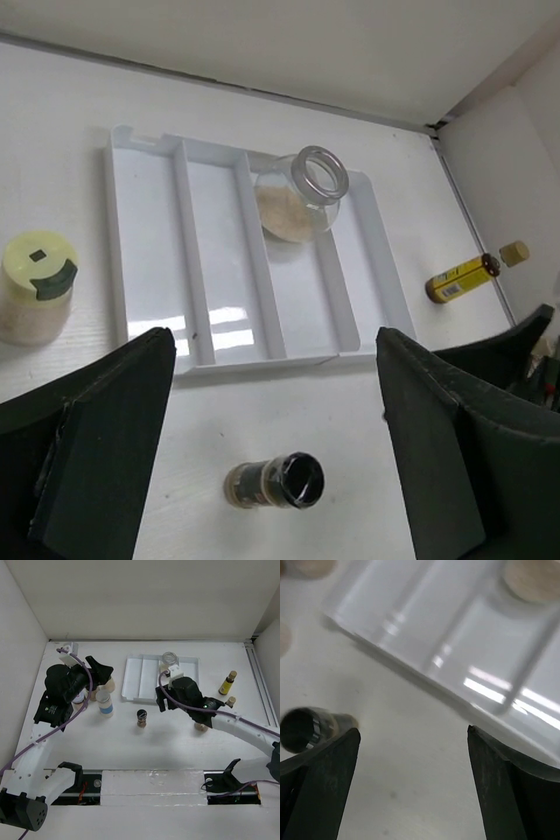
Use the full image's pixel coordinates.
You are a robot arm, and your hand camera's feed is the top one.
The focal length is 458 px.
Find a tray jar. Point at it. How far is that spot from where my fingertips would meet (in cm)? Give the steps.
Where the fingertips would meet: at (274, 336), depth ≈ 14.9 cm
Tray jar: at (307, 192), depth ≈ 49.4 cm
Forward = object depth - fingertip depth = 49.4 - 14.9 = 34.5 cm
Right of the fingertips ≈ 2.2 cm
Down from the fingertips ≈ -11.7 cm
Total distance = √(forward² + right² + down²) = √(34.5² + 2.2² + (-11.7)²) = 36.5 cm
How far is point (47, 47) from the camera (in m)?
0.502
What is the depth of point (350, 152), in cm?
73.2
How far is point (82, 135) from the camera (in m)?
0.481
